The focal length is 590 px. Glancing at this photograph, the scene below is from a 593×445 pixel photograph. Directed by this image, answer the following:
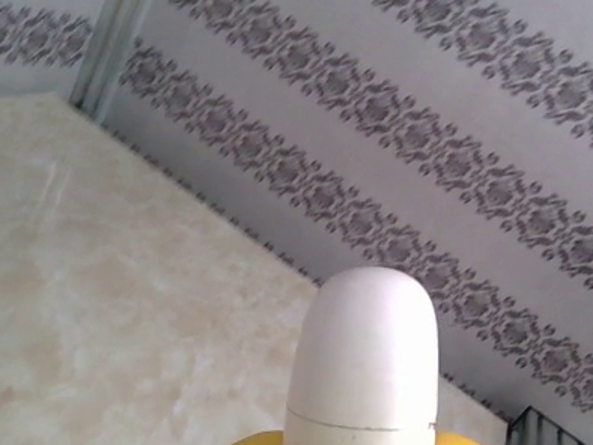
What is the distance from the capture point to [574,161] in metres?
0.65

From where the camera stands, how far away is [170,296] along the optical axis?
1.849 feet

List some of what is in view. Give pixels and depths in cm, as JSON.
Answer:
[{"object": "white case", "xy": [363, 390], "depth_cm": 7.2}]

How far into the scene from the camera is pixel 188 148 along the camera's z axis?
2.750 feet

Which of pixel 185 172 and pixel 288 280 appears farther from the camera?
pixel 185 172

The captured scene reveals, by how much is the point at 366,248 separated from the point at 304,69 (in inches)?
9.38

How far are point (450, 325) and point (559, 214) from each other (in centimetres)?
19.4

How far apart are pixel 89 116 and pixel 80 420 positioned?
22.26 inches

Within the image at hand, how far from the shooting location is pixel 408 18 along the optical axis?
68.8cm

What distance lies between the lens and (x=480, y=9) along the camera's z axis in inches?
25.78

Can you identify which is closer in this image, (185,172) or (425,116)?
(425,116)

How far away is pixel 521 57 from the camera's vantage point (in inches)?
25.49

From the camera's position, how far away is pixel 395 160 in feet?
2.39

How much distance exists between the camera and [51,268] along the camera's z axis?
0.52m

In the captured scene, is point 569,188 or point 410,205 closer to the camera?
point 569,188

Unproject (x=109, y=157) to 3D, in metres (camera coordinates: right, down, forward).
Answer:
(-0.223, -0.078, 0.737)

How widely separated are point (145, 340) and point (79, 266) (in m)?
0.10

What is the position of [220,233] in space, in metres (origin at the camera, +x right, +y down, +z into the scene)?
(-0.089, 0.014, 0.714)
